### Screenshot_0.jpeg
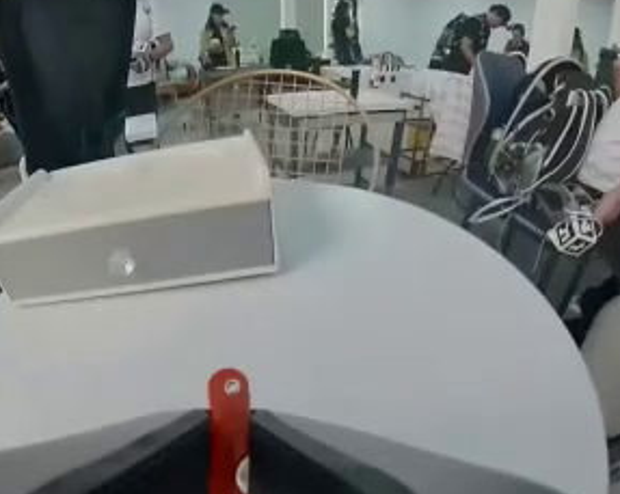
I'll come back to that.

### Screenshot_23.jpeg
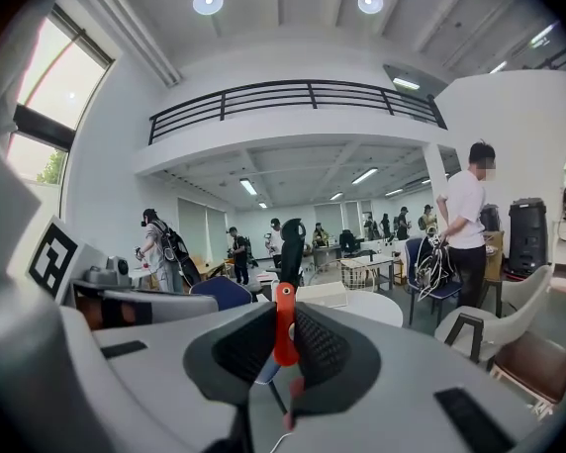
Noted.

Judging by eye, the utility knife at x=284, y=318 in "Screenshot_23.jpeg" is 3.9in from the camera.
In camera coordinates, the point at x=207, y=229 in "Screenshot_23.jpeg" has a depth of 188.2in.
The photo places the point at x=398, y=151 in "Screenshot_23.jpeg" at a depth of 109.0in.
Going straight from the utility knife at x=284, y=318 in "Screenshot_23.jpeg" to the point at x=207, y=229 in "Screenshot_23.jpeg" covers 210.2in.
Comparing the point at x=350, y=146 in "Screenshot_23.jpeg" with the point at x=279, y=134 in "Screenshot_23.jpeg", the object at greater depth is the point at x=350, y=146 in "Screenshot_23.jpeg".
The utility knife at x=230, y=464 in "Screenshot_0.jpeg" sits 3.6in from the camera.
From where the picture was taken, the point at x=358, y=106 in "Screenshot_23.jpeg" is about 81.0in away.
